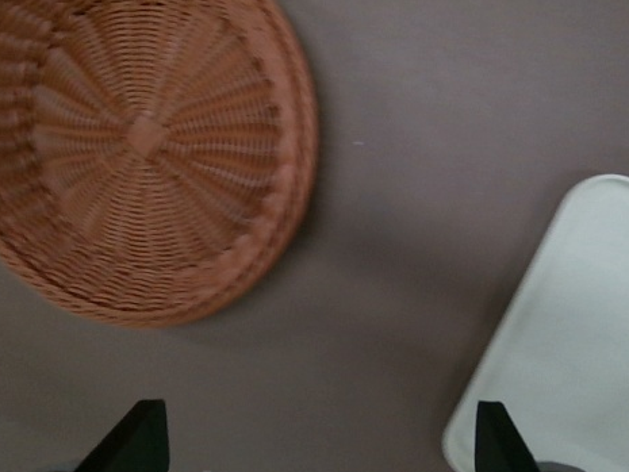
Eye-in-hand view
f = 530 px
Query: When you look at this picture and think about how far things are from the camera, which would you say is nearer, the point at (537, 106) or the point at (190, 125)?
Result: The point at (537, 106).
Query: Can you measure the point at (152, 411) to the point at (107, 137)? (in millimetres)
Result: 353 mm.
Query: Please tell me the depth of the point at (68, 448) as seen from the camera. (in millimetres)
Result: 526 mm.
